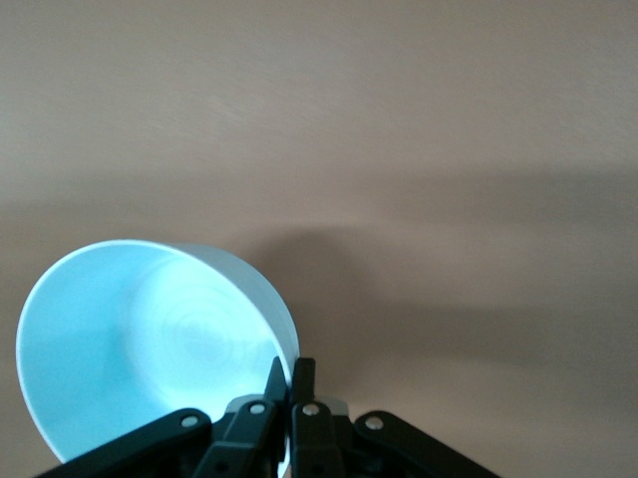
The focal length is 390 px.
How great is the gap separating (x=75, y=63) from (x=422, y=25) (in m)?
0.21

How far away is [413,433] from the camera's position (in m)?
0.10

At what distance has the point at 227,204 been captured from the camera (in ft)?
0.78

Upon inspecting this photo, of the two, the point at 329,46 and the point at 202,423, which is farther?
the point at 329,46

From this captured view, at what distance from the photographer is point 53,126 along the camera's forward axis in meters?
0.25

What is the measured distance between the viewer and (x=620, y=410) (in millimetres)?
221

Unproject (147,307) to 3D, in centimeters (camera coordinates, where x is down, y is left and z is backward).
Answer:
(3.3, 8.6, -19.0)

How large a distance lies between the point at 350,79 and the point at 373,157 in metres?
0.04

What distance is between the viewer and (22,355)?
0.15 m

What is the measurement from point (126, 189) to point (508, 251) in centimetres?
23.6

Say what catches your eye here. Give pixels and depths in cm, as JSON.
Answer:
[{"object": "sky-blue bowl", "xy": [141, 349], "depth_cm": 19.2}]

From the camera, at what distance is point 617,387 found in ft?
0.72

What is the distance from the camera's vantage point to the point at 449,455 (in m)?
0.10

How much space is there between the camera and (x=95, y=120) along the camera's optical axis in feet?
0.79

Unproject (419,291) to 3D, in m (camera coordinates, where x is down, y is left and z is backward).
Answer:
(0.030, -0.057, -0.224)

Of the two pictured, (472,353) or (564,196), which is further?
(472,353)

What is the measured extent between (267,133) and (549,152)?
15.1 cm

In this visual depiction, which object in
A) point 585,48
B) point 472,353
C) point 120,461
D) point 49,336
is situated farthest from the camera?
point 472,353
